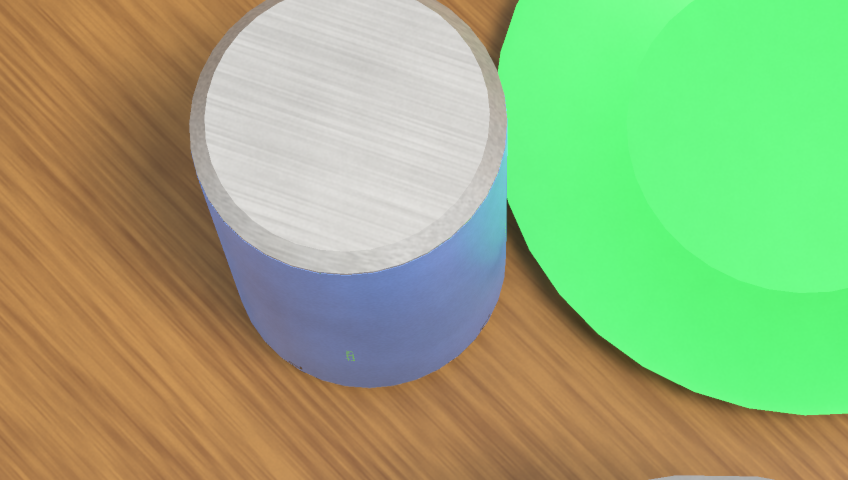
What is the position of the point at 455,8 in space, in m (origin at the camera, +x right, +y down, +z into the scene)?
(0.009, -0.066, 0.667)

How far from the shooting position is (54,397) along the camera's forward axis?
634 mm

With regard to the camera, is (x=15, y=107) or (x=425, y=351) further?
(x=15, y=107)

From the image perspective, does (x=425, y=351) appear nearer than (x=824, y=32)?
Yes

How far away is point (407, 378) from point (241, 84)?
116mm

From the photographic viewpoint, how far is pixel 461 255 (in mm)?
553

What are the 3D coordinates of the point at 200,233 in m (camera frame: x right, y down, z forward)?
(-0.062, -0.002, 0.648)

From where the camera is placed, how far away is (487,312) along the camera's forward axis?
624 millimetres

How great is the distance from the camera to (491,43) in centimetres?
66.3

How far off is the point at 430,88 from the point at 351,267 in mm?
46

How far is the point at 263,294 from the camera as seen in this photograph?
1.882 ft

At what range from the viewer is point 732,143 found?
0.65 meters

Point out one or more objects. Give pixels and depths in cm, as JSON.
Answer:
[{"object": "can", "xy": [357, 182], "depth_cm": 53.4}]

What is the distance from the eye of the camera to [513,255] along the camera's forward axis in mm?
643

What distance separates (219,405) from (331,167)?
119 mm

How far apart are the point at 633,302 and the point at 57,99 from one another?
173 millimetres

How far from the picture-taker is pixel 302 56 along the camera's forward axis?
0.54 metres
